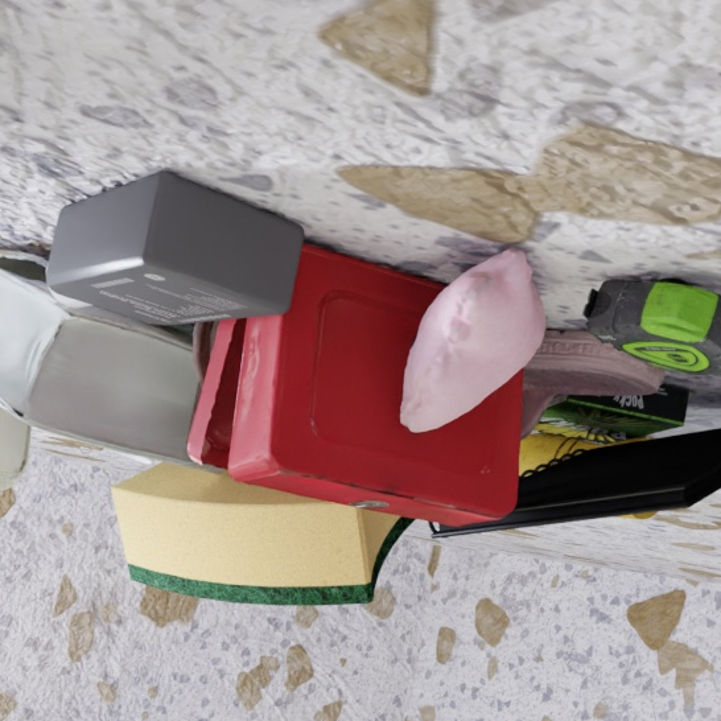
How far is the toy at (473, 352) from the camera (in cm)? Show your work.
Edge pixels: (399, 419), (542, 304)
Real span ≈ 9.0 cm
Span in the image = sqrt((542 - 399)^2 + (419 - 304)^2) = 184 px
Focal length ≈ 1210 px
Distance from the camera = focal length * real span / span in the image = 1210 * 9.0 / 184 = 59.2 cm
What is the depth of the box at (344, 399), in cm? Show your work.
Edge pixels: (211, 352), (520, 424)
Real span ≈ 17.3 cm
Span in the image = sqrt((520 - 211)^2 + (424 - 352)^2) = 317 px
Distance from the camera = focal length * real span / span in the image = 1210 * 17.3 / 317 = 66.0 cm
